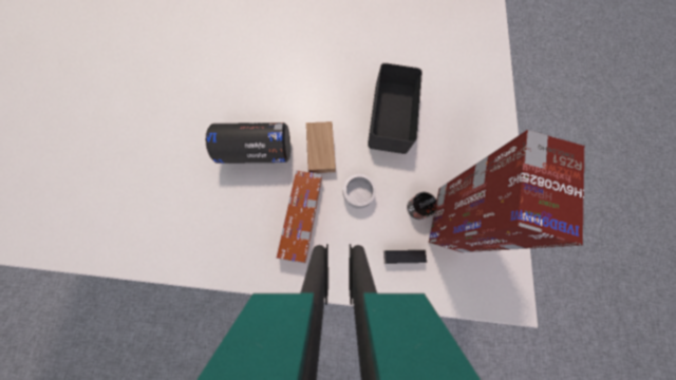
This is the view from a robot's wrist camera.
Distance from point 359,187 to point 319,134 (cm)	11.6
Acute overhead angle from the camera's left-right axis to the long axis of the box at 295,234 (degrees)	81
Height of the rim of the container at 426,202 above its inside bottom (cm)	3.0
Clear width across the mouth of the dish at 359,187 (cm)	4.5
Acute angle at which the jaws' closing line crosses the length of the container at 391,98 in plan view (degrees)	81
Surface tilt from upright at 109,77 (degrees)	90
